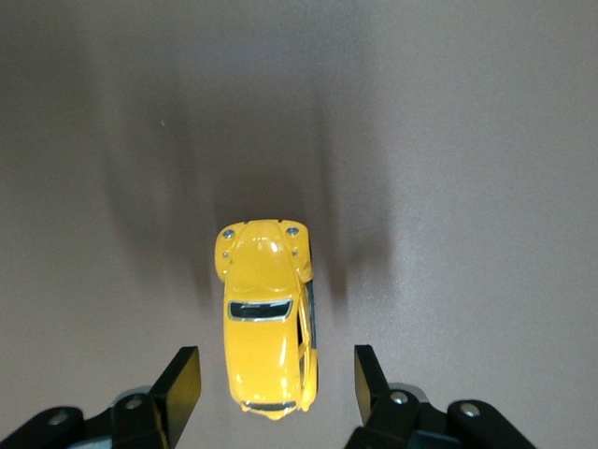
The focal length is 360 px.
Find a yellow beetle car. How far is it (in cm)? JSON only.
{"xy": [266, 313], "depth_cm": 14.6}
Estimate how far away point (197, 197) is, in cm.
18.8
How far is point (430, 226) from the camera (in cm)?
18.1
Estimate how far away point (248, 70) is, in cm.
17.5
